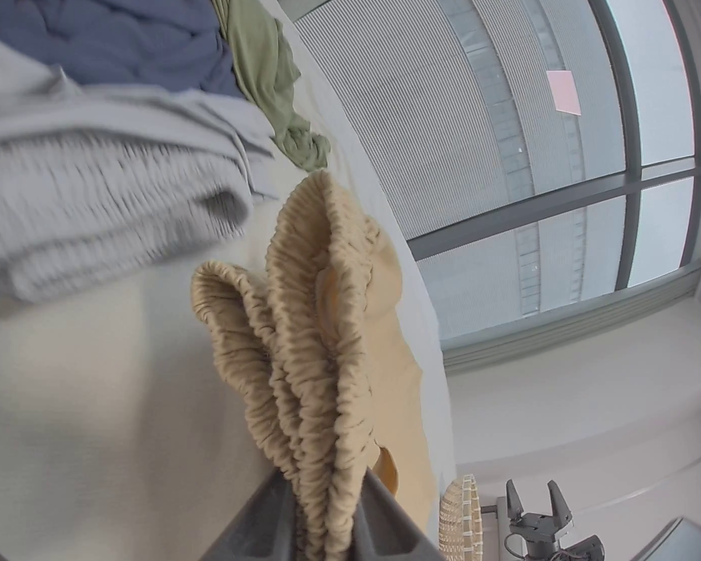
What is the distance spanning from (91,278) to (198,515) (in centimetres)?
10.5

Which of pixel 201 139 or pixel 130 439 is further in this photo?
pixel 201 139

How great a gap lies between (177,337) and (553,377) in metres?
2.344

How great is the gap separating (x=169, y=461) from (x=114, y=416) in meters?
0.029

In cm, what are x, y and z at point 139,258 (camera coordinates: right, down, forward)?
(-8.5, -1.2, 8.6)

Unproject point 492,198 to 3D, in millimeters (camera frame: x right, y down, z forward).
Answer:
(847, -502, 1467)

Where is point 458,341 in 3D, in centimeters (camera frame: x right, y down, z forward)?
(82.9, 44.0, 189.1)

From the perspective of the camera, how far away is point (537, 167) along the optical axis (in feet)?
4.312

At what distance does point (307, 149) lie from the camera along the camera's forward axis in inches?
12.26

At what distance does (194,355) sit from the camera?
10.2 cm

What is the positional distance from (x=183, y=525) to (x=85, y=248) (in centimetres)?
11.2

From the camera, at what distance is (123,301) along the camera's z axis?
0.260 feet

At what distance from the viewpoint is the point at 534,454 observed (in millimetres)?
1377

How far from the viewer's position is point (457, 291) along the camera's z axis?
1.769m

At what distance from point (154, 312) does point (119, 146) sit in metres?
0.069

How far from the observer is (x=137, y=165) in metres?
0.077

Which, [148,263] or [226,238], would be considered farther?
[226,238]

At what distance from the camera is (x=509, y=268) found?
163.7 centimetres

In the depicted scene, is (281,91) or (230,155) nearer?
(230,155)

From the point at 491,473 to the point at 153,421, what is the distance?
94.33 inches

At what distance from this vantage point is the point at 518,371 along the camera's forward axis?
1.813 m

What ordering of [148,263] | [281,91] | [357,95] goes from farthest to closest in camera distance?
[357,95] → [281,91] → [148,263]

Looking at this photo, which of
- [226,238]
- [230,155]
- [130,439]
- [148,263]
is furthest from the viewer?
[226,238]
